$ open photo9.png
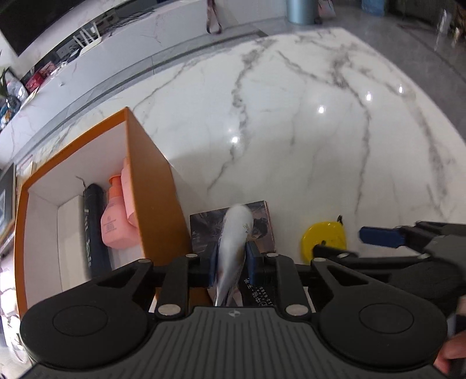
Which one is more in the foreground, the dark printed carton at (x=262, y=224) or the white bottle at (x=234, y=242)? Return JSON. {"value": "white bottle"}
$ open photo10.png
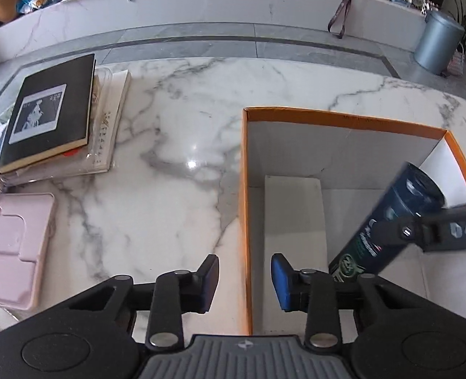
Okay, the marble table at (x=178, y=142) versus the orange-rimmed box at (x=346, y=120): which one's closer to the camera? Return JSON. {"value": "orange-rimmed box"}
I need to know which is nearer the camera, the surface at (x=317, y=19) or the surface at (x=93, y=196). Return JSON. {"value": "surface at (x=93, y=196)"}
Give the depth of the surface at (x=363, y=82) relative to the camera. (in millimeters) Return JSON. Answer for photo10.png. {"value_mm": 424}
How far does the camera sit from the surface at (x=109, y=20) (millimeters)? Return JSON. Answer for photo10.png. {"value_mm": 1305}
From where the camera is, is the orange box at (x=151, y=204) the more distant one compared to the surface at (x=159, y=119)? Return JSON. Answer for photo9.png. {"value": false}
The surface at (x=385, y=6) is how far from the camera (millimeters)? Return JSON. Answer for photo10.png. {"value_mm": 1158}
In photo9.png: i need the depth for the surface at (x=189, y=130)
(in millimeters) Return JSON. {"value_mm": 322}
